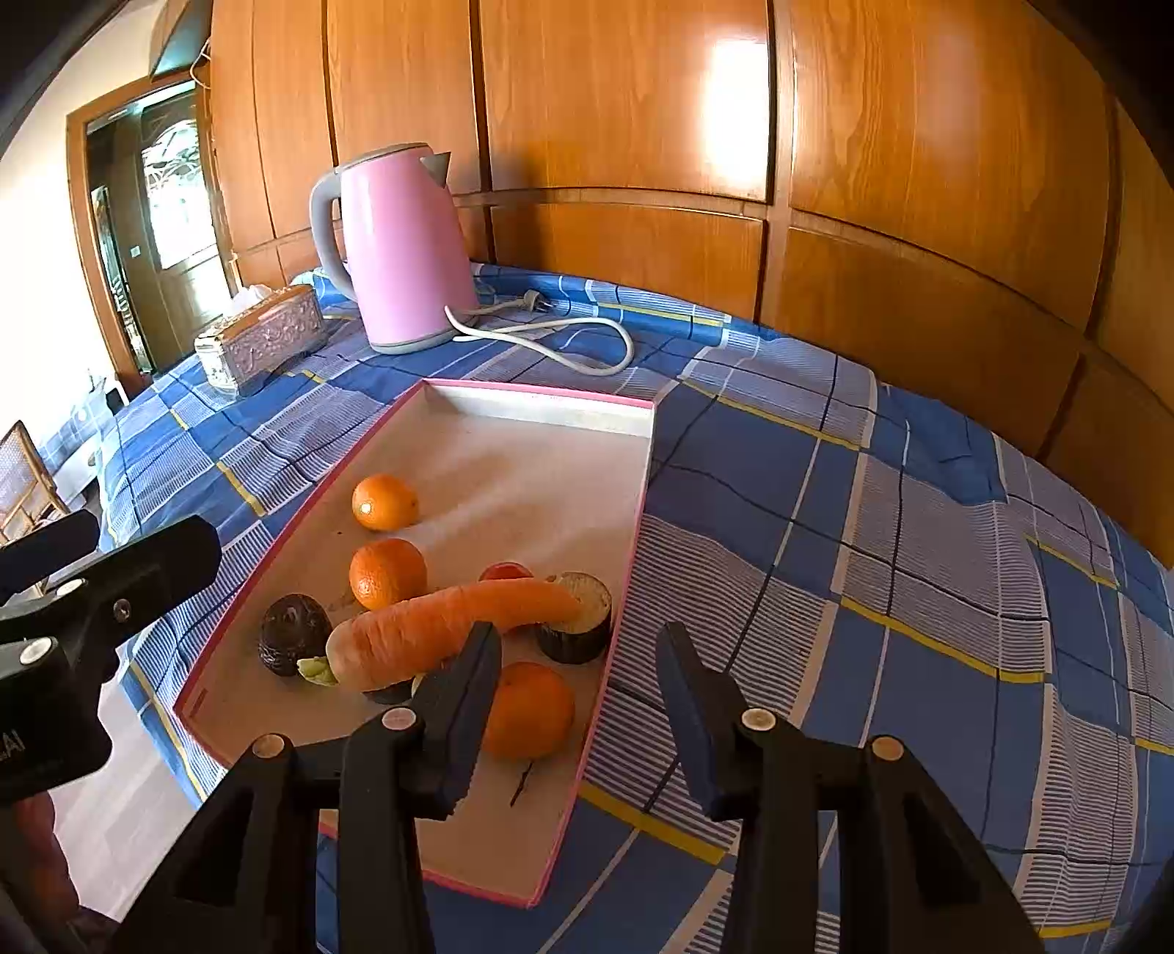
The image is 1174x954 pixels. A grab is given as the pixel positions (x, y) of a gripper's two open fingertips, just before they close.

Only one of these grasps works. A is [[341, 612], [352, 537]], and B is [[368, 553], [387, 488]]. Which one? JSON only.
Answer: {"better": "B", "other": "misses"}

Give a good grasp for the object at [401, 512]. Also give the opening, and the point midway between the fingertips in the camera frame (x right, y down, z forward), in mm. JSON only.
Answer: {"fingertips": [[344, 517], [443, 513]], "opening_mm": 66, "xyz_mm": [-111, 2, 254]}

